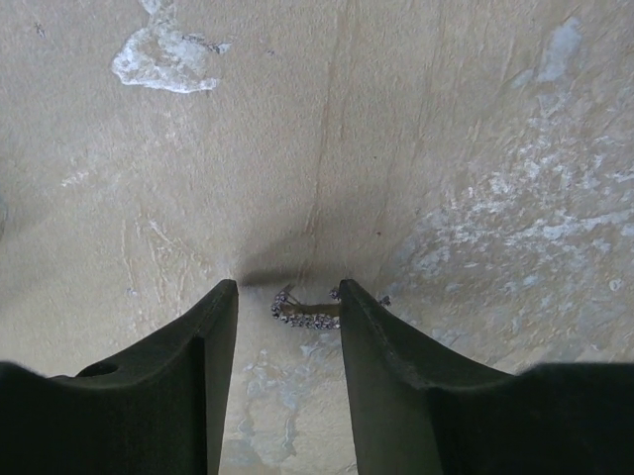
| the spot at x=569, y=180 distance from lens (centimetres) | 13.3 |
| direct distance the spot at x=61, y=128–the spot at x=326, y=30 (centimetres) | 9.2 |
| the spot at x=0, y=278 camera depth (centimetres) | 16.3 |
